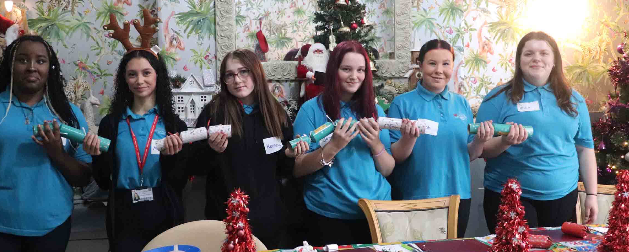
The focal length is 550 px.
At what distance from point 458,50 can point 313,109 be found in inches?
80.9

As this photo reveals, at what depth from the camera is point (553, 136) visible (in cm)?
242

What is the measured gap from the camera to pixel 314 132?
2.21 metres

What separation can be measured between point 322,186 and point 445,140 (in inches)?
23.6

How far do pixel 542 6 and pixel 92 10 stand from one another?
3.28 m

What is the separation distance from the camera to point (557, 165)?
2.40 m

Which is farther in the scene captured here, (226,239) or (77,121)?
(77,121)

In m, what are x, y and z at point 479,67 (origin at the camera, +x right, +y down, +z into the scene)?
(1.23, -0.44, 4.23)

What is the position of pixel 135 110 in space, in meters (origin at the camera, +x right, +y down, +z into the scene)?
(-0.73, -0.06, 2.21)

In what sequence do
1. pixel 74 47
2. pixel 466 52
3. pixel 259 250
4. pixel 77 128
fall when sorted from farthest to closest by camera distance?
pixel 466 52, pixel 74 47, pixel 77 128, pixel 259 250

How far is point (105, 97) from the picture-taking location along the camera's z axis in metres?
3.49

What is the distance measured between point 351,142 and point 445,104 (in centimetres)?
51

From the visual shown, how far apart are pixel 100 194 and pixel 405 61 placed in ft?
7.19

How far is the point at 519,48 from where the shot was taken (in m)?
2.54

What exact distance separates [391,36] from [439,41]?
59.0 inches

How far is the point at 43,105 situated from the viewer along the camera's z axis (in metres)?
2.04

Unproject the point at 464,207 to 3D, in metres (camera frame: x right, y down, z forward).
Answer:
(0.67, 0.36, 2.50)

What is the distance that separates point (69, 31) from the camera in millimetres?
3431

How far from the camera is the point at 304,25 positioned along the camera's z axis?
3.95m

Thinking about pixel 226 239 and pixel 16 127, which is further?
pixel 16 127

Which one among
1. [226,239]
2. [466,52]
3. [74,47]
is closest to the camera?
[226,239]

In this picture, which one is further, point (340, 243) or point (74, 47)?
point (74, 47)

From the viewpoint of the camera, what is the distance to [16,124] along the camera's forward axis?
1941mm
